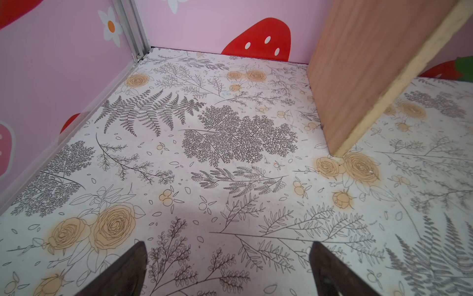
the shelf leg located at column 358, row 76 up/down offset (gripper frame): Up by 3.0 inches.
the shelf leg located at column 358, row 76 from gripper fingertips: 8.1 inches.
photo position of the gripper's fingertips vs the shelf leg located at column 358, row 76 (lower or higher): Lower.
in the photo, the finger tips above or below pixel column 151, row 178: Below.
